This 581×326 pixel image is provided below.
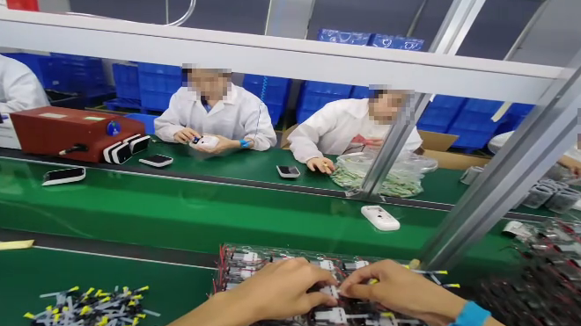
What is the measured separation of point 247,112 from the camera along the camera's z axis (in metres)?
1.089

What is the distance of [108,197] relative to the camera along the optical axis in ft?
2.658

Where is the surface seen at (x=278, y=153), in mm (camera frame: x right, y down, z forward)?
(-51, -53, 1104)

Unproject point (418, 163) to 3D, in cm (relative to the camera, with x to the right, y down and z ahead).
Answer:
(38.9, -0.1, 89.8)

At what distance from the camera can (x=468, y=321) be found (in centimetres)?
26.7

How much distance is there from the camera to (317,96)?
3.293m

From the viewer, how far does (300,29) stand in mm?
3909

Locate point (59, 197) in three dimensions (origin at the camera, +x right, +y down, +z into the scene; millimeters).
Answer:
(-808, 158, 894)

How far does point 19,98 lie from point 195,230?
986mm

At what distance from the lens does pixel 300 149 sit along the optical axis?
1060 mm

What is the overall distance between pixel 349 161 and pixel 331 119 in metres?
0.241

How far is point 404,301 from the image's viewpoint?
1.001ft

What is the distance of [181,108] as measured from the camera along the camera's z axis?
1.077 m

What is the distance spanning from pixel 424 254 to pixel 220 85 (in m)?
0.975

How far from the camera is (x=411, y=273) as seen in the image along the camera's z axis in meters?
0.336
